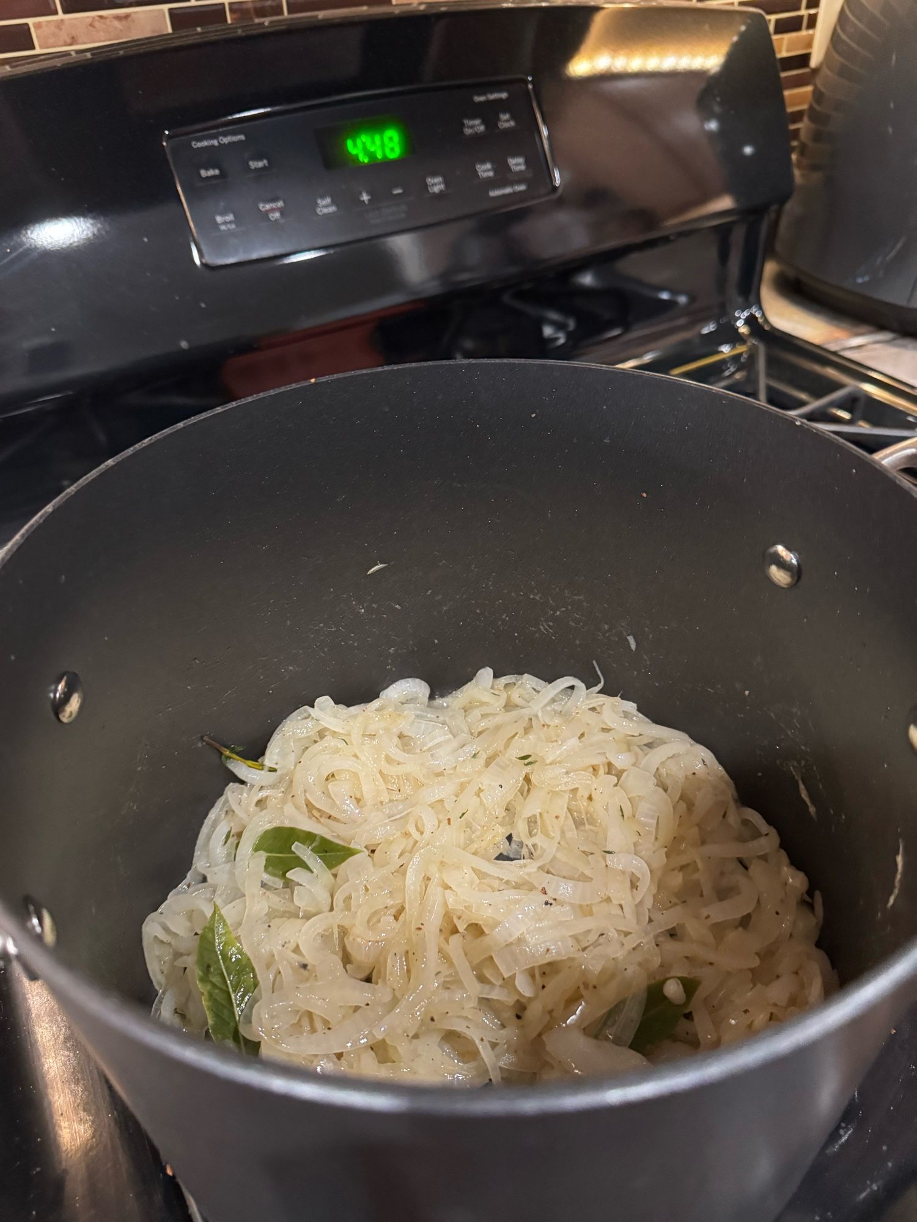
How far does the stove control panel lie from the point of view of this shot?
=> 0.855 m.
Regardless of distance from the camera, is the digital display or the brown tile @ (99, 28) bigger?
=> The brown tile.
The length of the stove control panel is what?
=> 0.237 m.
